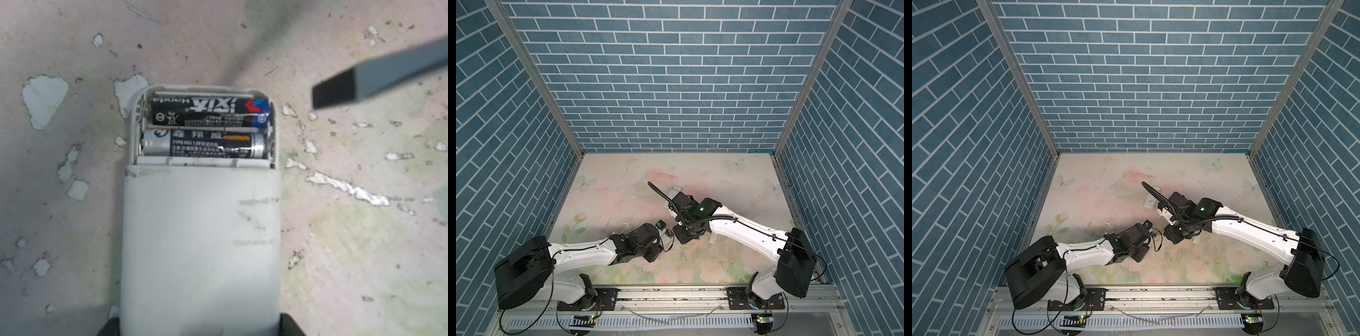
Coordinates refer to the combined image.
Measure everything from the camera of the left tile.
1. what's the in-plane offset to the white remote control @ (200, 244) from the tool tip's line
0.2 centimeters to the right and 3.0 centimeters up
